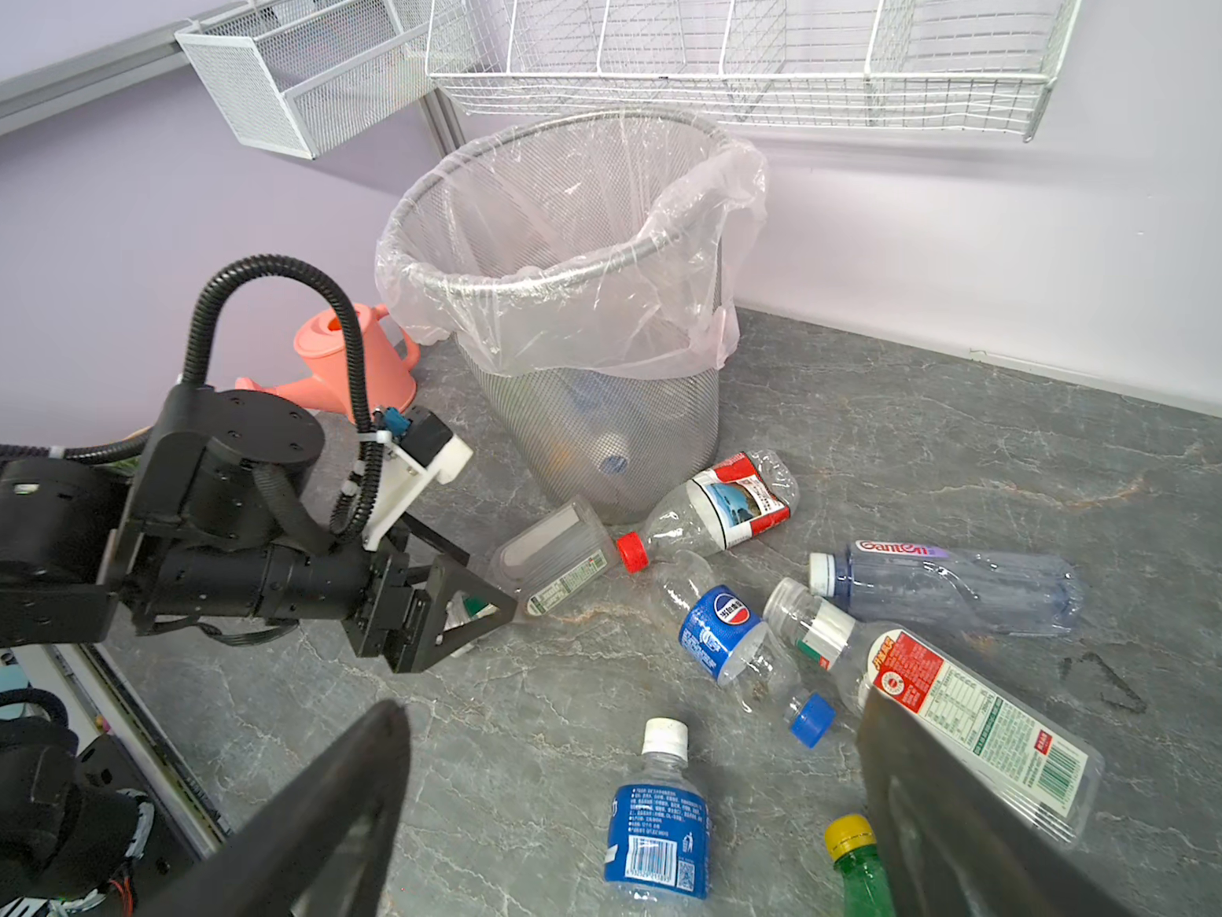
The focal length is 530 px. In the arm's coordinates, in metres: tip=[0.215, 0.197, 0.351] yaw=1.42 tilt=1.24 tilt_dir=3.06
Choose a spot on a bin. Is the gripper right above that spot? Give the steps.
Bin: at (606, 414)
Going straight down, the gripper lands at: (726, 906)
Gap right in the image ~ -0.050 m
Gap up in the image ~ 0.263 m
Image right, in the arm's axes = (cos(yaw), sin(yaw)) = (cos(1.42), sin(1.42)) = (0.150, 0.989)
Image up, in the arm's axes = (-sin(yaw), cos(yaw)) = (-0.989, 0.150)
Move = gap right * image right + gap up * image up = -0.050 * (0.150, 0.989) + 0.263 * (-0.989, 0.150) = (-0.268, -0.010) m
Goal = tip + move = (0.215, 0.197) + (-0.268, -0.010) = (-0.053, 0.187) m
Distance to move = sqrt((-0.268)**2 + (-0.010)**2) = 0.268 m
Lined up (within 0.02 m)? 0.268 >= 0.02, so no
